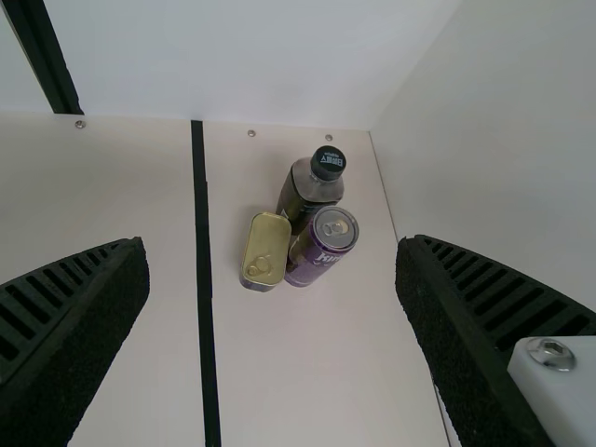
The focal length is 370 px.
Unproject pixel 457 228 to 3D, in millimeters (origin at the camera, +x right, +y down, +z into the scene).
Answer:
(211, 8, 485)

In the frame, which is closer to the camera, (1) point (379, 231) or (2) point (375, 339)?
(2) point (375, 339)

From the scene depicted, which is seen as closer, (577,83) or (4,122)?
(577,83)

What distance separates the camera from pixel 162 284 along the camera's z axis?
0.476 m

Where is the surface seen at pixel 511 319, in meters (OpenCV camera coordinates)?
(0.042, 0.019, 0.072)

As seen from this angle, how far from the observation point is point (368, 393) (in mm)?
489

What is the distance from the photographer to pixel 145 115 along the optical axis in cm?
57.1

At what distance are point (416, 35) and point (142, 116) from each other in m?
0.426

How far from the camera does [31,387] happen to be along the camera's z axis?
6.1 centimetres

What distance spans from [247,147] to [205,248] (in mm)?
188

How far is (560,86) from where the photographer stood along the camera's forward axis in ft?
1.145

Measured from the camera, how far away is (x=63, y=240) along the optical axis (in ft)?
1.528

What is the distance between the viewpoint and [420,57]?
1.782 feet

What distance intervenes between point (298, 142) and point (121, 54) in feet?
0.963

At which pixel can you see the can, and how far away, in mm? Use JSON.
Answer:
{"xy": [316, 249], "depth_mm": 406}

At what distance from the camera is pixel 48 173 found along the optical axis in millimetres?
496

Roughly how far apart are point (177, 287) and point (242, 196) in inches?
6.59

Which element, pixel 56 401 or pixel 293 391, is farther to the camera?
pixel 293 391
